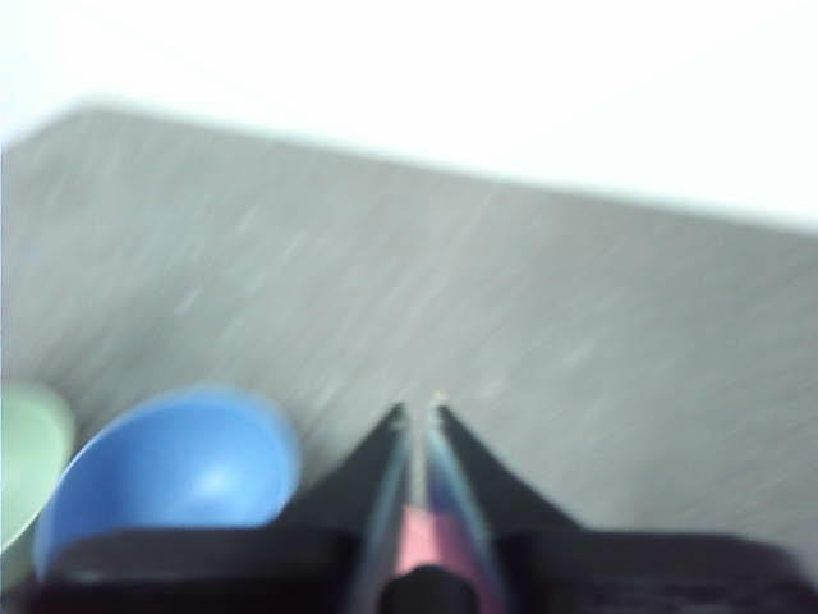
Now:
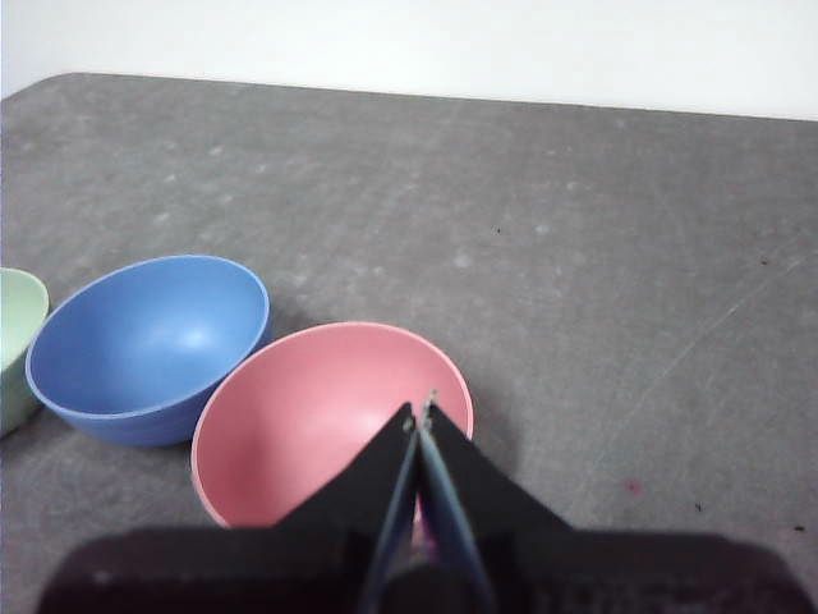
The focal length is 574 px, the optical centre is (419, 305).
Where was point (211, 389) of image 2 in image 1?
hidden
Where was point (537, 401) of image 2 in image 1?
hidden
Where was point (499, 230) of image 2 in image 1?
[531, 353]
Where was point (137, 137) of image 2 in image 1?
[164, 198]
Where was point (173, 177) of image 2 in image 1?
[198, 252]
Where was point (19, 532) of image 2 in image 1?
out of view
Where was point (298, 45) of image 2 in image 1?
[333, 108]
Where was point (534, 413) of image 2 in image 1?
hidden
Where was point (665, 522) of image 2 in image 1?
out of view
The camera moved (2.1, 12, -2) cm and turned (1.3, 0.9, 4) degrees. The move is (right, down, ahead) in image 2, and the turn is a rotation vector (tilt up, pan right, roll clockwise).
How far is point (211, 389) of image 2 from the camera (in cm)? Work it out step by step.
Match in image 1: hidden, so can't triangulate
Depth by eye ≈ 33.8 cm
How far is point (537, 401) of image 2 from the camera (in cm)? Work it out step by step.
Match in image 1: hidden, so can't triangulate
Depth by eye ≈ 39.9 cm
